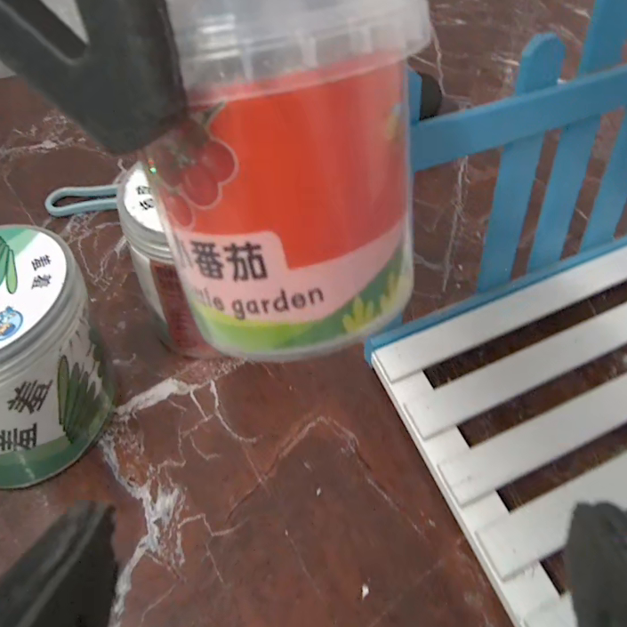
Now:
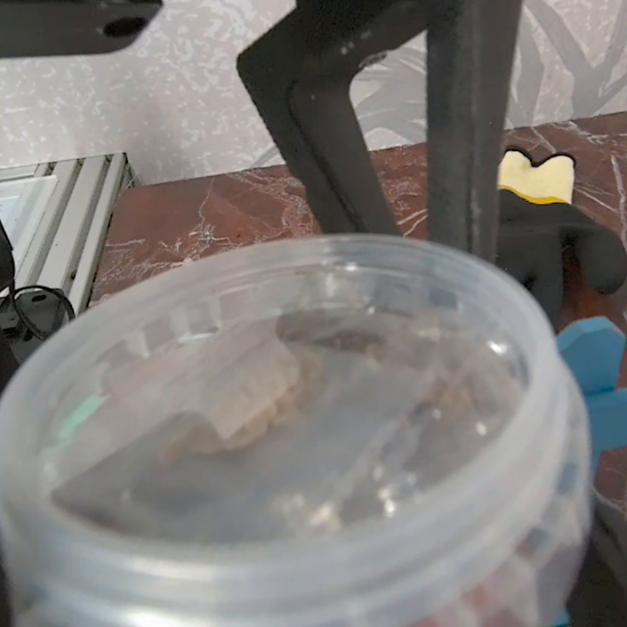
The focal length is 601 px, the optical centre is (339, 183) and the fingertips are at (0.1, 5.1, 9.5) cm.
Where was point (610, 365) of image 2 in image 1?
[420, 99]
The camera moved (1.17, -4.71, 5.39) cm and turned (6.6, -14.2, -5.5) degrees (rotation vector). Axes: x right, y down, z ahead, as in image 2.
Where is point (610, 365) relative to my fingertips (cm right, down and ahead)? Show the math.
Same point in image 1: (420, 99)
Lens distortion: small, but non-square pixels can throw off triangulation
Depth ≈ 17.6 cm
Right of the camera ≈ 8.0 cm
Down from the camera ≈ 5.0 cm
Offset = (right, down, depth) − fingertips = (8.0, 5.0, 17.6) − (0.1, 5.1, 9.5) = (7.9, -0.1, 8.1) cm
Between the fingers? no
